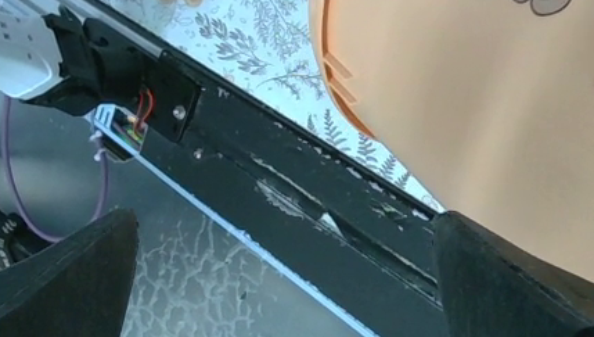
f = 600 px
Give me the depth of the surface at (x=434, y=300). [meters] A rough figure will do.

0.52 m.

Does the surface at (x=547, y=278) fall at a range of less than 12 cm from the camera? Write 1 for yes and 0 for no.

1

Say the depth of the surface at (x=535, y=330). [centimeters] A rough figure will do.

9 cm.

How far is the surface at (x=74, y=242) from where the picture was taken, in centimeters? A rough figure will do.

12 cm.

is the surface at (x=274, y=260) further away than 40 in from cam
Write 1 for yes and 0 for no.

0

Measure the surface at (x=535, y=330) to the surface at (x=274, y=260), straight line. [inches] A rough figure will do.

20 in.

